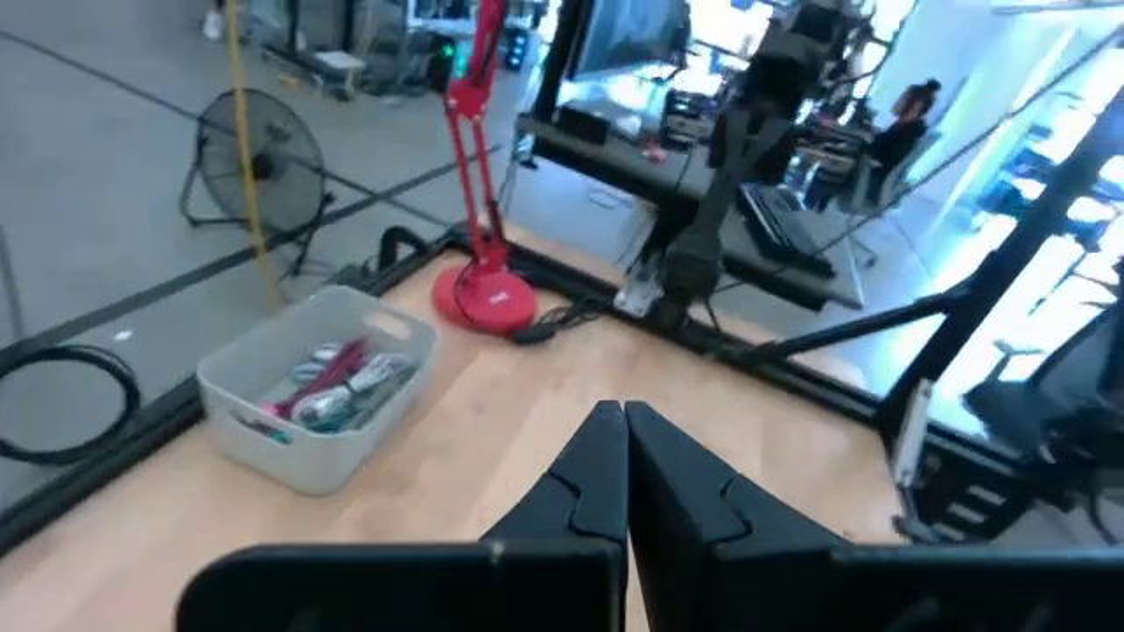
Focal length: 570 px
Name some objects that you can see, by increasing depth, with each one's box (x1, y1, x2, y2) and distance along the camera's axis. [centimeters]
1. gray plastic bin: [197, 286, 437, 495]; 50.1 cm
2. red desk lamp: [432, 0, 536, 337]; 78.8 cm
3. black office chair: [964, 302, 1124, 544]; 82.2 cm
4. bundled cable: [509, 298, 601, 346]; 86.3 cm
5. black coiled cable: [0, 344, 140, 465]; 132.2 cm
6. black floor fan: [179, 90, 334, 276]; 219.4 cm

